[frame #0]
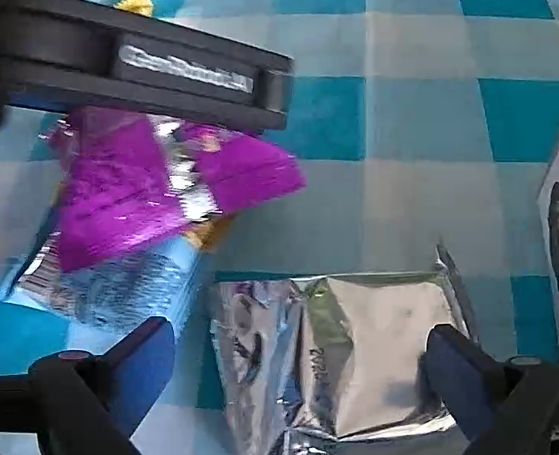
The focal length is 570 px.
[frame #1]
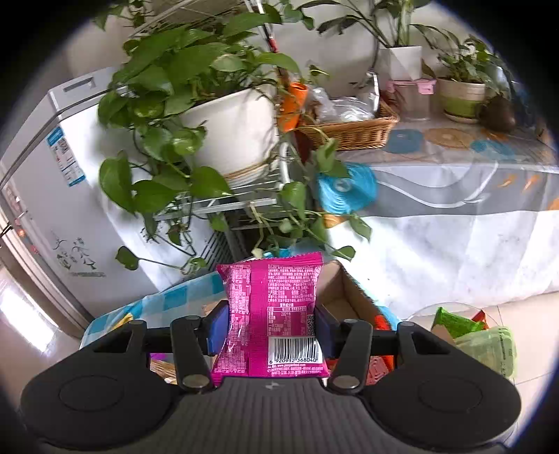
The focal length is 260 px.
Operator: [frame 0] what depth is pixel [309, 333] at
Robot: About 17.2 centimetres.
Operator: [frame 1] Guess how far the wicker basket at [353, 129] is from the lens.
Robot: I'd estimate 40.8 centimetres.
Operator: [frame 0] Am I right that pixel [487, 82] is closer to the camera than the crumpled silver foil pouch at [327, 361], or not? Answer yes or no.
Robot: no
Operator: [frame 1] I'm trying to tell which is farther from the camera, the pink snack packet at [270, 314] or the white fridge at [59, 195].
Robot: The more distant is the white fridge.
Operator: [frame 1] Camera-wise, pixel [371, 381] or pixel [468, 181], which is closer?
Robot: The nearer one is pixel [371, 381].
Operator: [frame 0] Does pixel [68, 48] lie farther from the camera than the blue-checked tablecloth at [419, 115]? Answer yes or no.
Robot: no
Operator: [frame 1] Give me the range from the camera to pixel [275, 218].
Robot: It's 41.7 centimetres away.
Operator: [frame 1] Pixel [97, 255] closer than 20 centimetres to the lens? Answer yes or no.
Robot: no
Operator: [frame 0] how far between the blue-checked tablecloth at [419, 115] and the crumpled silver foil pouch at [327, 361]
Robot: That's roughly 13.5 centimetres.
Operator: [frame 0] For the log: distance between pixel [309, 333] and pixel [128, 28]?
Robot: roughly 10.3 centimetres
